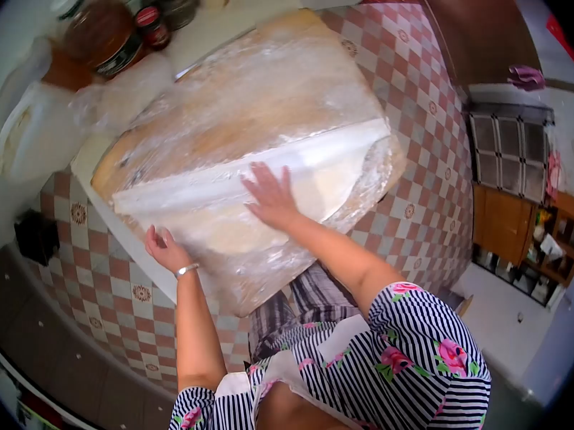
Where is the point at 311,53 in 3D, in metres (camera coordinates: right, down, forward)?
(0.070, -0.409, 0.449)

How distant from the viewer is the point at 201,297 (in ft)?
1.323

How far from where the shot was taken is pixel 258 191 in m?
0.492

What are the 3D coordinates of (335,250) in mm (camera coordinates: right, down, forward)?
(95, 69, 421)

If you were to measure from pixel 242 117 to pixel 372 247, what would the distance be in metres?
1.328

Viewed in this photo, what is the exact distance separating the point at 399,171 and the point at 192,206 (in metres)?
0.625

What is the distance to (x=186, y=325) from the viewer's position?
35.9cm

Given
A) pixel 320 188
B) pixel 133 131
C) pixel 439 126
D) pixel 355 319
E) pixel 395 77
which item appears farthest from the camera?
pixel 439 126

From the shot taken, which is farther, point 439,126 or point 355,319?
point 439,126

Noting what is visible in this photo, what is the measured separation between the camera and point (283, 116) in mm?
481

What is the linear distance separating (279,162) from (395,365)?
448 mm

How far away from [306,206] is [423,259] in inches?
72.58

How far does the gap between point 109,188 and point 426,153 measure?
1.881 metres

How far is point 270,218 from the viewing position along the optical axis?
51.9 centimetres

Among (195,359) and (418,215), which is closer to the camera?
(195,359)

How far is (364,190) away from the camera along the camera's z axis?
622mm

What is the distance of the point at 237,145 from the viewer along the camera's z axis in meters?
0.468

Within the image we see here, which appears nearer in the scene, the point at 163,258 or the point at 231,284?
the point at 163,258

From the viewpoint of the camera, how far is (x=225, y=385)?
9.77 inches

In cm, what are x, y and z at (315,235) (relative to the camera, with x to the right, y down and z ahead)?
(6.0, 4.4, 46.0)

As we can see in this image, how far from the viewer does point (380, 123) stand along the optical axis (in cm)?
56.0

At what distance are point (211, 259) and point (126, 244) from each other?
9.67 inches

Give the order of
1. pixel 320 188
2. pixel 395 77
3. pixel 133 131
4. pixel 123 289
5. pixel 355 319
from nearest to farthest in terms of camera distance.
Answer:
pixel 355 319, pixel 133 131, pixel 320 188, pixel 123 289, pixel 395 77
